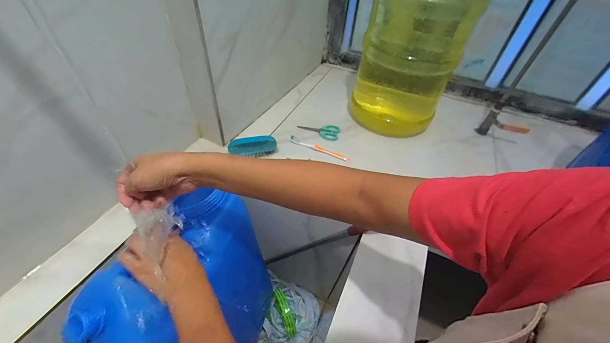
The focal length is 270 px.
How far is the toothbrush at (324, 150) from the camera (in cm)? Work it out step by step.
Edges: (289, 138), (350, 161)
Real size across the line of sight ~ 17.5 cm
Apparent size = sqrt((350 - 289)**2 + (161 - 138)**2) = 65 px
Distance from the camera = focal length * real size / apparent size = 270 * 17.5 / 65 = 72.7 cm
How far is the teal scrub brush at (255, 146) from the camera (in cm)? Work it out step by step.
Edges: (227, 149), (277, 144)
Real size across the line of sight ~ 12.8 cm
Apparent size = sqrt((277 - 227)**2 + (149 - 144)**2) = 50 px
Distance from the camera = focal length * real size / apparent size = 270 * 12.8 / 50 = 69.1 cm
